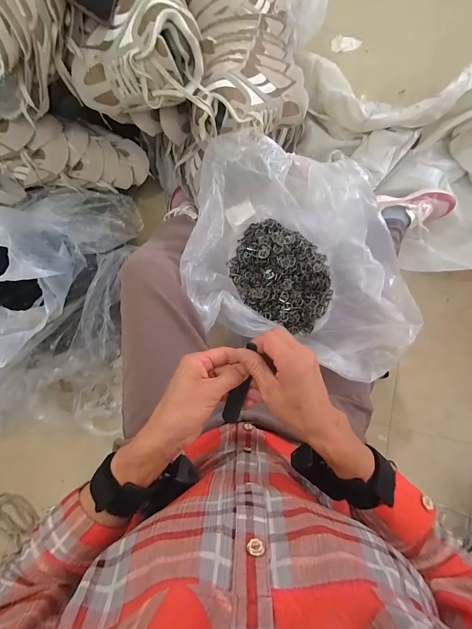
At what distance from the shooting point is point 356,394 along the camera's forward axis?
51.6 centimetres

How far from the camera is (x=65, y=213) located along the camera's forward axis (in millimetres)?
709

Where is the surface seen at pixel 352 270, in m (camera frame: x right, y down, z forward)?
(0.225, -0.084, 0.561)

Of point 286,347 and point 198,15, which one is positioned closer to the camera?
point 286,347

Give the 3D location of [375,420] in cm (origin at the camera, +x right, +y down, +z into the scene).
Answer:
(38.7, 29.2, 80.6)

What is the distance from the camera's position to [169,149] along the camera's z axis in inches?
30.54

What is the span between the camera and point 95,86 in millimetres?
529

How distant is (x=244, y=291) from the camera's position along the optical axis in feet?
1.933

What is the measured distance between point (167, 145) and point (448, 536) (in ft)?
3.007

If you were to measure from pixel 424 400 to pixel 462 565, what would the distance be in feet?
2.052

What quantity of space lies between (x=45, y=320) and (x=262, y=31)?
0.719m

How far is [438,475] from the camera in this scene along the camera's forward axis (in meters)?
0.792

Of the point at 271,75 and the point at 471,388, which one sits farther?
the point at 471,388

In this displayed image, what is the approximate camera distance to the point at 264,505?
0.240 m

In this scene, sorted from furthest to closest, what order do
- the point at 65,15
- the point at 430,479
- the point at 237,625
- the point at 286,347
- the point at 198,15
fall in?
the point at 430,479 → the point at 198,15 → the point at 65,15 → the point at 286,347 → the point at 237,625

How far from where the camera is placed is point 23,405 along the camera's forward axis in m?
0.705

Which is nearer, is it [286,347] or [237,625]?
[237,625]

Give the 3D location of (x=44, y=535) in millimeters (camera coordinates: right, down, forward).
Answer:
(-176, 203, 268)

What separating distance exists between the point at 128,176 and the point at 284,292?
0.495 metres

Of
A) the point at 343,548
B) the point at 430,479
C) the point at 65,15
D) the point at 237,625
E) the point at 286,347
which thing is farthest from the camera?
the point at 430,479

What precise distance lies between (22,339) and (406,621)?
678mm

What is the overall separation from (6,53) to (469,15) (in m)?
1.612

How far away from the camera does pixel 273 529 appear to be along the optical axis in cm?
22.0
